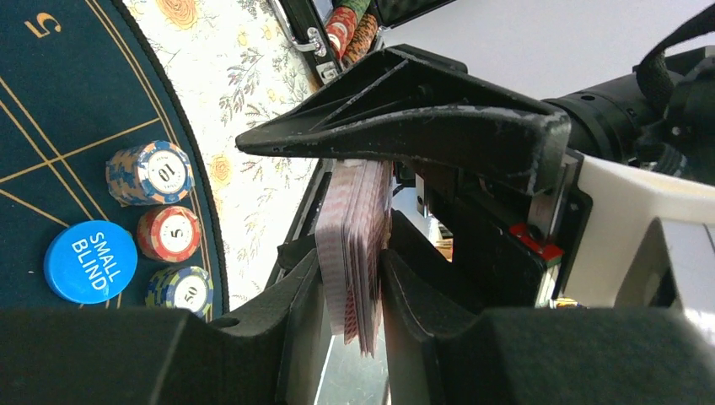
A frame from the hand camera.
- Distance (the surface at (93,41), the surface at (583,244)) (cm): 29.2
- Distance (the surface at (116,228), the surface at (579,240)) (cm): 25.3
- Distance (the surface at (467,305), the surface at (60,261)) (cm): 21.9
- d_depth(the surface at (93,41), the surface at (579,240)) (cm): 10.5
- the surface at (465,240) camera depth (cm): 16.3
